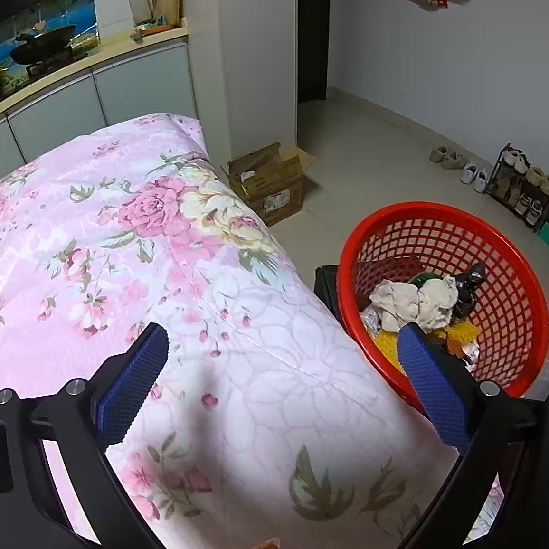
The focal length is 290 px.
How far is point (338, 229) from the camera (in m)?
1.178
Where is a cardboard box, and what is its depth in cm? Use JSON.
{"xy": [266, 179], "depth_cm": 104.3}
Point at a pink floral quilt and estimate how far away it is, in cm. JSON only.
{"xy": [266, 430], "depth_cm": 12.6}
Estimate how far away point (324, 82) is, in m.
2.151
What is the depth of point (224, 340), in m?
0.159
